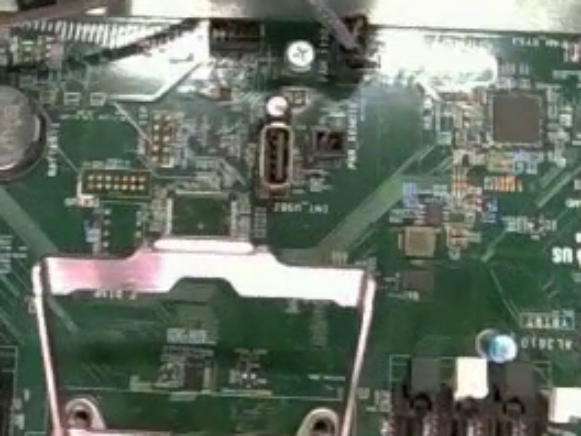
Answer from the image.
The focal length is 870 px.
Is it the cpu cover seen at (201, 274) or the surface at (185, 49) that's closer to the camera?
That would be the cpu cover seen at (201, 274).
